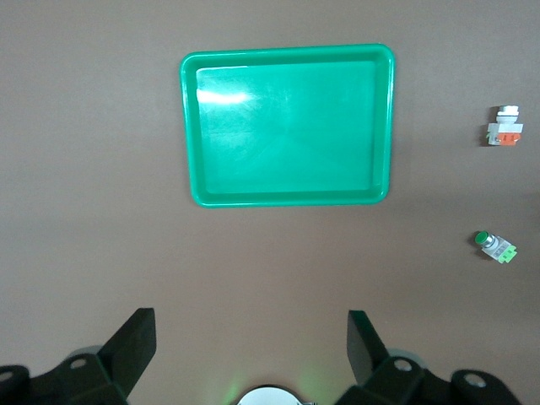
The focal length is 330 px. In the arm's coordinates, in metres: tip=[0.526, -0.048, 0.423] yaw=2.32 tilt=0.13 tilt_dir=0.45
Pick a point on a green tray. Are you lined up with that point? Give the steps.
Green tray: pixel (287, 200)
Going straight down, the gripper lands at: (276, 190)
Error right in the picture ≈ 0.020 m
Error up in the picture ≈ -0.016 m
Picture right, in the arm's axes = (cos(yaw), sin(yaw)) = (cos(2.32), sin(2.32)) = (-0.681, 0.732)
Picture up, in the arm's axes = (-sin(yaw), cos(yaw)) = (-0.732, -0.681)
Move = error right * picture right + error up * picture up = 0.020 * (-0.681, 0.732) + (-0.016) * (-0.732, -0.681) = (-0.002, 0.026) m
Goal = tip + move = (0.526, -0.048) + (-0.002, 0.026) = (0.524, -0.022) m
Length of the move = sqrt((-0.002)^2 + 0.026^2) = 0.026 m
Lined up (within 0.02 m)? 0.026 >= 0.02, so no
